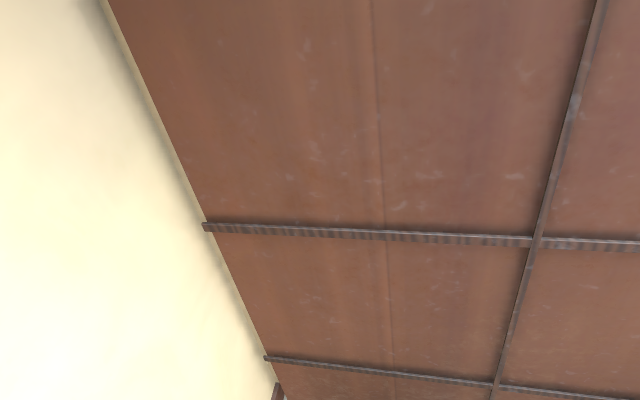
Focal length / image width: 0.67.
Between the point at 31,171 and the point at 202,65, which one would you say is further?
the point at 202,65

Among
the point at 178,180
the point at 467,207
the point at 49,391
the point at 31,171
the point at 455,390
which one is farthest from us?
the point at 455,390

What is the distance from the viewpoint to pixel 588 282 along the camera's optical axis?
1.026 metres

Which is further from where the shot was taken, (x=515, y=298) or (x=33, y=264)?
(x=515, y=298)

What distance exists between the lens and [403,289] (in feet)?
3.888

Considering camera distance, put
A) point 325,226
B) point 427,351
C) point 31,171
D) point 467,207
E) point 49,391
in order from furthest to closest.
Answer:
point 427,351, point 325,226, point 467,207, point 49,391, point 31,171

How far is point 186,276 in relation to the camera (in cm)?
121.4

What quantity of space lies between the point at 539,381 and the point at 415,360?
387mm

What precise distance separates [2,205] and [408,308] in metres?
0.986

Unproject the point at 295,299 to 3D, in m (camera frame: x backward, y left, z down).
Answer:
(-1.326, 0.075, 0.305)

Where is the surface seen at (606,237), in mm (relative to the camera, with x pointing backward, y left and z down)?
(-922, -611, 80)

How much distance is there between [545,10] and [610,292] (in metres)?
0.728

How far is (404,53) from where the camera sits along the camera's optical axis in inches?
29.01

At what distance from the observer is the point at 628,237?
0.911 meters

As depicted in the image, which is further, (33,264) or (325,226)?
(325,226)

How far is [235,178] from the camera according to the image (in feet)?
3.349

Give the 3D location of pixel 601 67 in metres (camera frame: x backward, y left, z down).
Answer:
(-0.689, -0.448, -0.211)

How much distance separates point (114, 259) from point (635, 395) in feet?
5.013

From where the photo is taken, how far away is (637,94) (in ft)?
2.320

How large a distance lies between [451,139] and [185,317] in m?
0.862

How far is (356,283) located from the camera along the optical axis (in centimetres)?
120.9

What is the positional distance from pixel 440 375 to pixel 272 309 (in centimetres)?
61.8

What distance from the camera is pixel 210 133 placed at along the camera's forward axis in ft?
3.090
